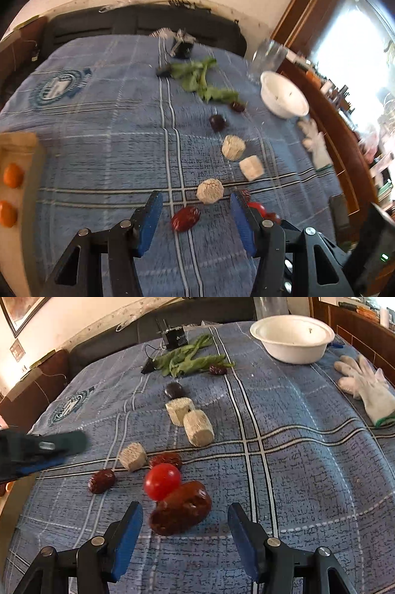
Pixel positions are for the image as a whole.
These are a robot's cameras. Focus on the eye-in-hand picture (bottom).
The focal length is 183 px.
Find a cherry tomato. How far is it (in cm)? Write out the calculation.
Position in the image: (162, 480)
Endpoints: (145, 492), (177, 467)
Span in the image = √((177 - 145)² + (492 - 467)²) = 41 px
Real span ≈ 3.1 cm
Depth = focal length × real span / span in the image = 183 × 3.1 / 41 = 13.8 cm
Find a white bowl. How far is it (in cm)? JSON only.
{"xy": [292, 338], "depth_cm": 24.3}
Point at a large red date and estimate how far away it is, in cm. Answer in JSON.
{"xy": [181, 511], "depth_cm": 11.4}
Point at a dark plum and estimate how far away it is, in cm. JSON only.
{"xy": [174, 390], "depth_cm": 22.5}
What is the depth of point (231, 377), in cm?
23.6
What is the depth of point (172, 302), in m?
0.981
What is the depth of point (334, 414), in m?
0.142
